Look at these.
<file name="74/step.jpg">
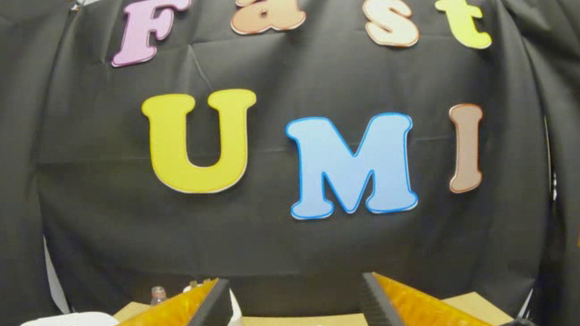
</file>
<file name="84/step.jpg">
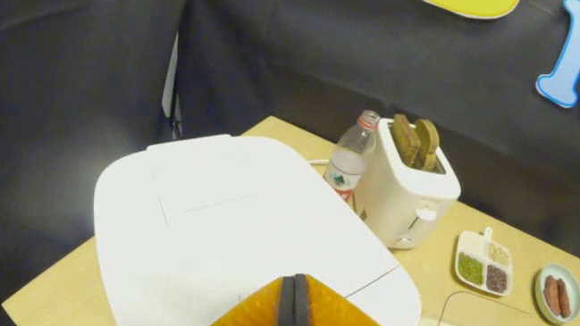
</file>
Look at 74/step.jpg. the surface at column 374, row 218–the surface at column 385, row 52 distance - 0.584 metres.
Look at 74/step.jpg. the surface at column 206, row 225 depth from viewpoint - 0.795 metres.
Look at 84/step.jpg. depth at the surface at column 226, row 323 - 0.098 metres.
